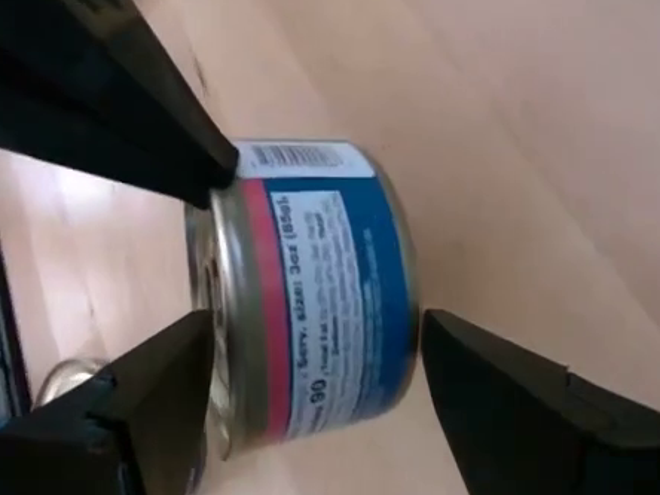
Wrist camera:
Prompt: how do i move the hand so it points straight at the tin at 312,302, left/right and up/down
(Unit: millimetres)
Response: left by 2 millimeters, up by 12 millimeters

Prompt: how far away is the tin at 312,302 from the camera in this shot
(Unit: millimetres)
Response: 97 millimeters

